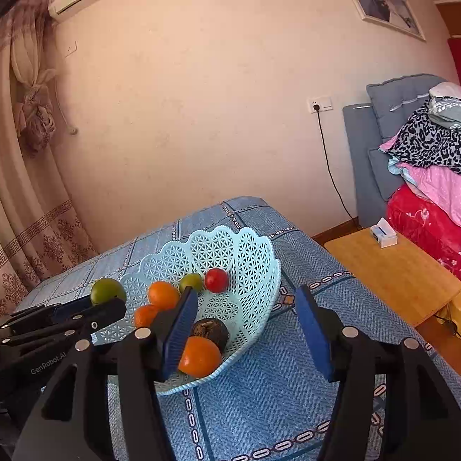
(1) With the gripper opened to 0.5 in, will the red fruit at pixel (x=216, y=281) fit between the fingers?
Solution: no
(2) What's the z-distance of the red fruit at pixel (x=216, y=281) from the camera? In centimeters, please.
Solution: 24.6 cm
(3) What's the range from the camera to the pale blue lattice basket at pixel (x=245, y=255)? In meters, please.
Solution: 0.251 m
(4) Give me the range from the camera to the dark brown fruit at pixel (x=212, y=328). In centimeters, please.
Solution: 18.2 cm
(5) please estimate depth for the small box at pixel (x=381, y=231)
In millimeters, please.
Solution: 876 mm
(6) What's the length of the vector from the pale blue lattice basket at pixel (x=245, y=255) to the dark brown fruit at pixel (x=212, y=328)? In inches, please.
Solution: 3.8 in
